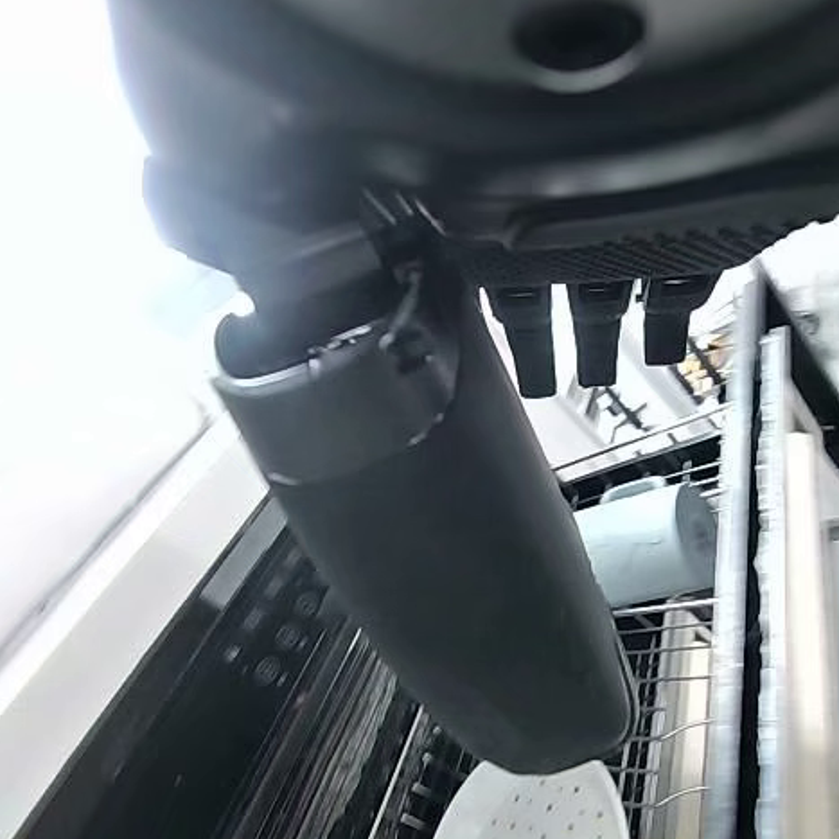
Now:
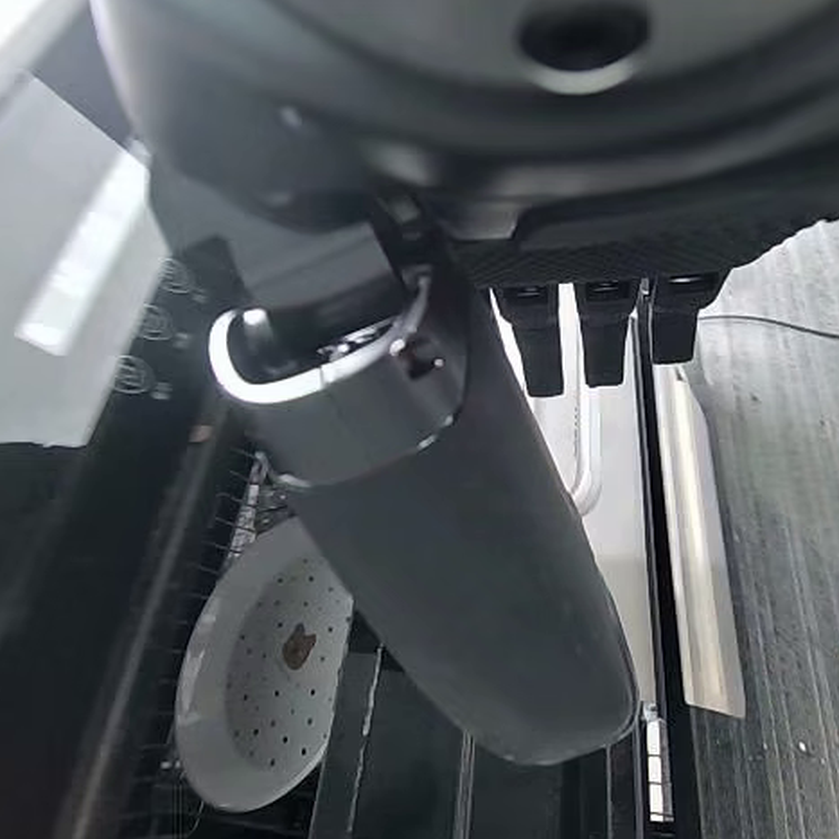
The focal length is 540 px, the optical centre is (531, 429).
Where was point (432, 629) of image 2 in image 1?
on the gripper
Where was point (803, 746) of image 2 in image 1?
out of view
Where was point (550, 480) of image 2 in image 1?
on the gripper
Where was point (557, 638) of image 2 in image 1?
on the gripper
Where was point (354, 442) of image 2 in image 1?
on the gripper
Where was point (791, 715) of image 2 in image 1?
out of view
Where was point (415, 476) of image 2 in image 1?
on the gripper
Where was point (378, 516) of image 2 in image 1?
on the gripper
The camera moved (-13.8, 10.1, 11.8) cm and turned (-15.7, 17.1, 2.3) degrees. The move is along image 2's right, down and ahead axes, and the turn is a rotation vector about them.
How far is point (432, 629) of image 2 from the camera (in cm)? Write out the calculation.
Same point in image 1: it moves with the camera, so can't triangulate
Depth ≈ 7.5 cm
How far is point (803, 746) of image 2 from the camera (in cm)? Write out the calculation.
Same point in image 1: out of view, so can't triangulate
Depth ≈ 55.1 cm
